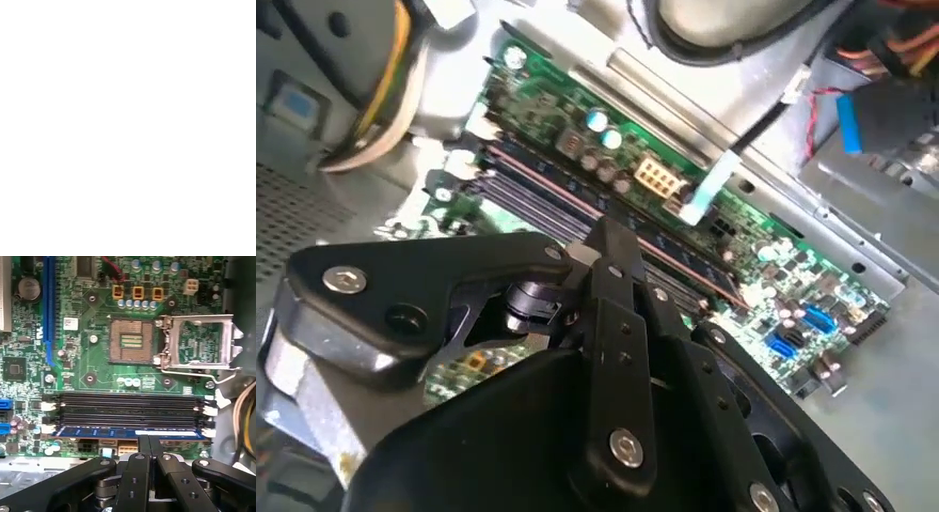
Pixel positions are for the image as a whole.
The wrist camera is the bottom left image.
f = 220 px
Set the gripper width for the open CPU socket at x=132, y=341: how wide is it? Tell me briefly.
It's about 0.040 m across.

